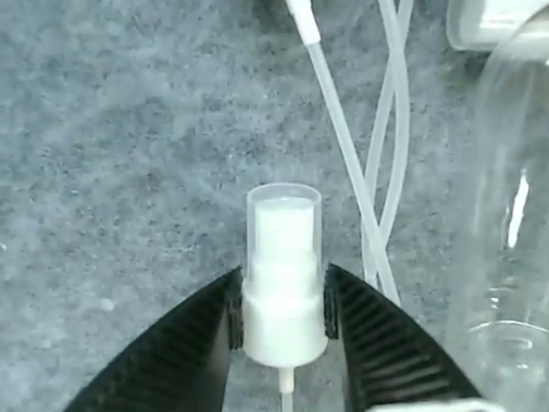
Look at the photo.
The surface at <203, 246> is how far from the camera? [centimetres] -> 14.1 centimetres
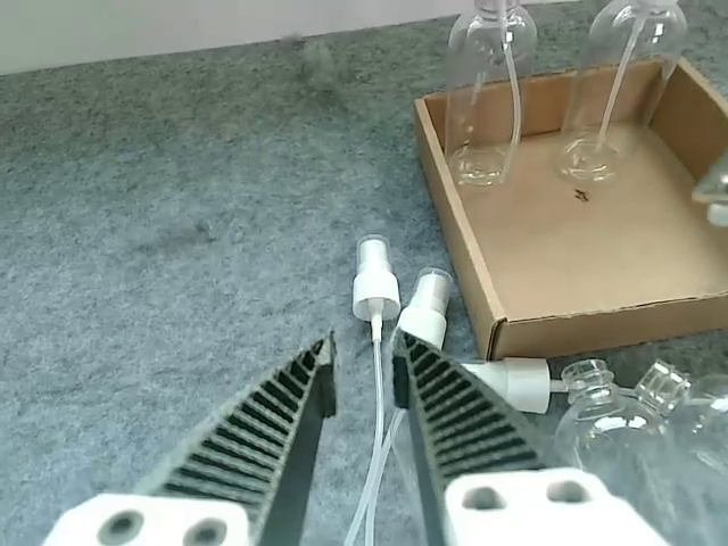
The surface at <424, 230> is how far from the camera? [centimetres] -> 28.4 centimetres
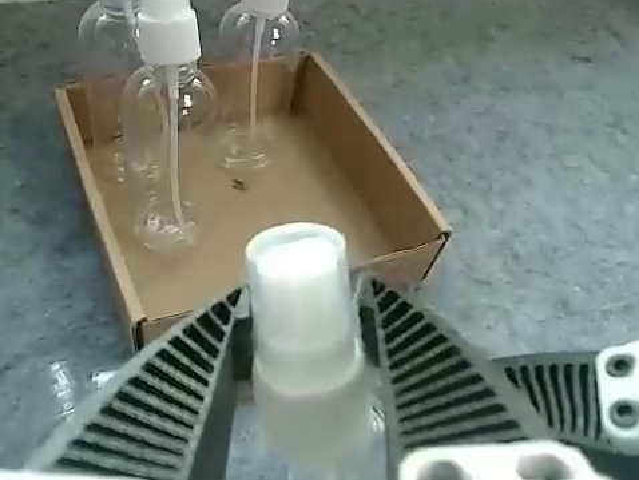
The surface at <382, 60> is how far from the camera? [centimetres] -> 52.7 centimetres
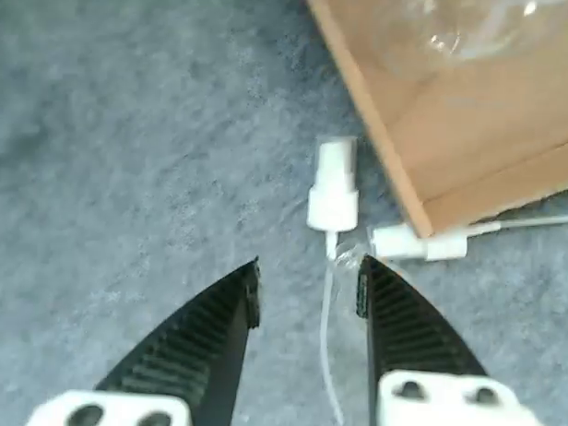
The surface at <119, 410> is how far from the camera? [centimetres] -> 7.1 centimetres
